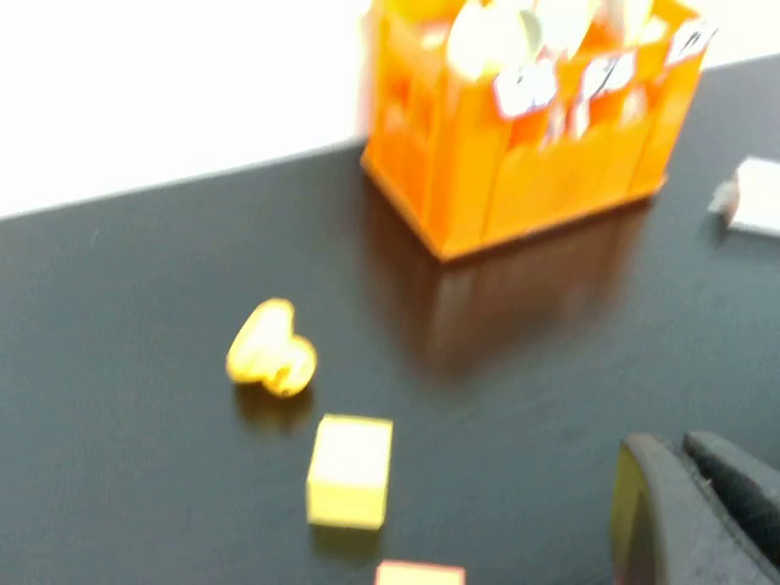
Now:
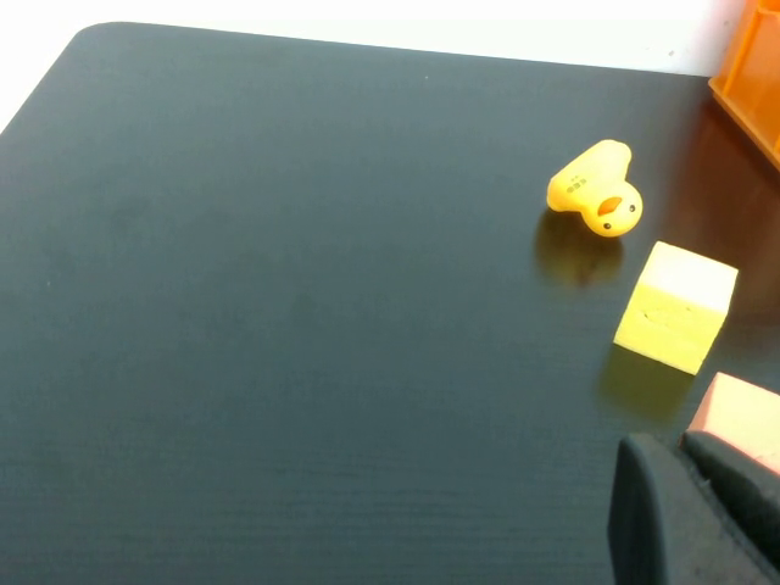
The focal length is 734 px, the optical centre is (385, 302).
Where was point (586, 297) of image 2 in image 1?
[281, 474]
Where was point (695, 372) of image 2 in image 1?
[378, 527]
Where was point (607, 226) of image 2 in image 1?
[285, 391]
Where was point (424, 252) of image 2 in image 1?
[121, 478]
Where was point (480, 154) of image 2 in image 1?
[163, 323]
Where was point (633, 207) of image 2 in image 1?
[303, 366]
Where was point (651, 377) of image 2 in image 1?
[344, 547]
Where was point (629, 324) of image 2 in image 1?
[315, 506]
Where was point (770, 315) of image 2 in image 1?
[437, 429]
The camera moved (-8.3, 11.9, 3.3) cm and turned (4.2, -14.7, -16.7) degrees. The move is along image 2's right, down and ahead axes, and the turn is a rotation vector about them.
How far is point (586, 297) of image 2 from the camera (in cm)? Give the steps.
In image 1: (281, 474)
Lens distortion: small
Corrected for the turn = (281, 474) rotated by (-4.2, 14.7, 16.7) degrees = (414, 519)
Parallax in y = 519 - 297 = 222 px
Pixels from centre = 519 - 302 = 217 px
Depth = (focal length * move down - pixels from centre * move ahead) / parallax = (734 * 11.9 - 217 * 3.3) / 222 = (8734.6 - 716.1) / 222 = 8018.5 / 222 = 36.1 cm
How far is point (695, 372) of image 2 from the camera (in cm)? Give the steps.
In image 1: (378, 527)
Lens distortion: small
Corrected for the turn = (378, 527) rotated by (-4.2, 14.7, 16.7) degrees = (493, 608)
Parallax in y = 608 - 372 = 236 px
Pixels from centre = 608 - 302 = 306 px
Depth = (focal length * move down - pixels from centre * move ahead) / parallax = (734 * 11.9 - 306 * 3.3) / 236 = (8734.6 - 1009.8) / 236 = 7724.8 / 236 = 32.7 cm
